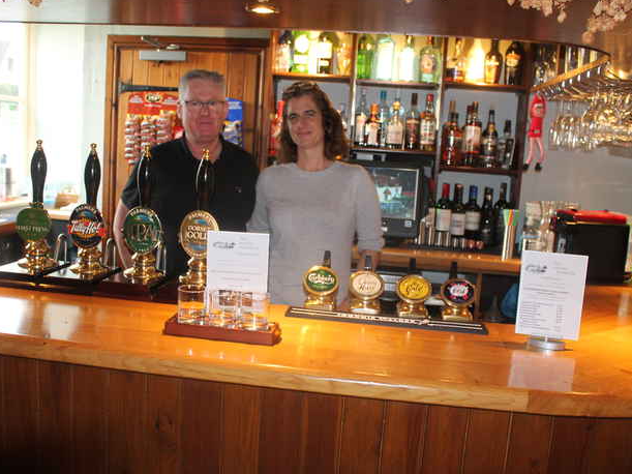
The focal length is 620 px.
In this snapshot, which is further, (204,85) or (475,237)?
(475,237)

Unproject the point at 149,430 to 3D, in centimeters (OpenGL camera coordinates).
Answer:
(-45, -52, -166)

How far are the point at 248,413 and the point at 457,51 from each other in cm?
319

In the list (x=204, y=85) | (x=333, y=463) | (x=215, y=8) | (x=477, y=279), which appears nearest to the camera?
(x=333, y=463)

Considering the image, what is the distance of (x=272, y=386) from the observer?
1.49 meters

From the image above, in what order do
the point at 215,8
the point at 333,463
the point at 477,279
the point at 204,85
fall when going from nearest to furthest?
the point at 333,463
the point at 215,8
the point at 204,85
the point at 477,279

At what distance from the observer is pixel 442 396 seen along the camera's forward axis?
56.9 inches

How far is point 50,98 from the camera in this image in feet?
18.1

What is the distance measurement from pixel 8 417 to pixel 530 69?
3.58 metres

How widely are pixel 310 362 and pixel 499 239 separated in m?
3.10

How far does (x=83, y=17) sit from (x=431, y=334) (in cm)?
163

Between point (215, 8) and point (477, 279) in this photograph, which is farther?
point (477, 279)

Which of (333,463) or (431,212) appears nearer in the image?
(333,463)

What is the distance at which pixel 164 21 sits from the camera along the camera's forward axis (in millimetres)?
2214

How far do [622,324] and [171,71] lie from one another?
349 centimetres

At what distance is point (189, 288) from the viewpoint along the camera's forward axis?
1.78 metres

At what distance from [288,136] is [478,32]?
0.91m

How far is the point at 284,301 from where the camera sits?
2.55 meters

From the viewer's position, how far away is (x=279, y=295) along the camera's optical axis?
2.56 metres

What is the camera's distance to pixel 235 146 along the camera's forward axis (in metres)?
2.94

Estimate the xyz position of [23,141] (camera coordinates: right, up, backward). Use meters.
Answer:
(-2.60, 0.85, -5.50)

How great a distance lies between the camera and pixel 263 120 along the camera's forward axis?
14.3ft

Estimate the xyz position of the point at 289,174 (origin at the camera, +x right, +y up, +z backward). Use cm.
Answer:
(-11, 26, -259)
